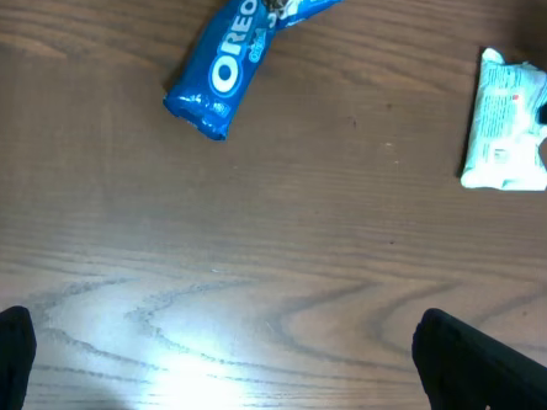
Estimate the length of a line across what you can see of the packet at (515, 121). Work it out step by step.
Real span ≈ 12.7 cm
Edges: (504, 190), (525, 62)
Apparent span = √((525 - 504)² + (190 - 62)²) = 130 px
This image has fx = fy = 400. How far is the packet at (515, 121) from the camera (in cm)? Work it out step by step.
Depth = focal length × real span / apparent span = 400 × 12.7 / 130 = 39.1 cm
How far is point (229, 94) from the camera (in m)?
0.32
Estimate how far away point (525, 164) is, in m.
0.39
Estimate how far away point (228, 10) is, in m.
0.33
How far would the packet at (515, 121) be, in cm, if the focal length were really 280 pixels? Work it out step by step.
Depth = focal length × real span / apparent span = 280 × 12.7 / 130 = 27.4 cm
